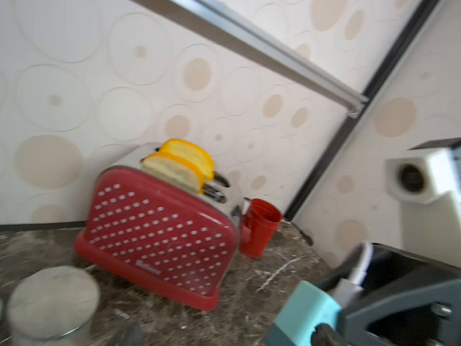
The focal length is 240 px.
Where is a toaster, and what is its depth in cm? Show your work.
Location: (159, 234)
Edges: (93, 192), (236, 249)
Size in pixels = sqrt((236 - 93)**2 + (249 - 192)**2) = 154 px
Physical size ~ 23.8 cm
Distance from the camera = focal length * physical size / size in pixels = 240 * 23.8 / 154 = 37.1 cm
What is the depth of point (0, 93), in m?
0.356
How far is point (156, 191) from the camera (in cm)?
35.8
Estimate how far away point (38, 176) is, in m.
0.449
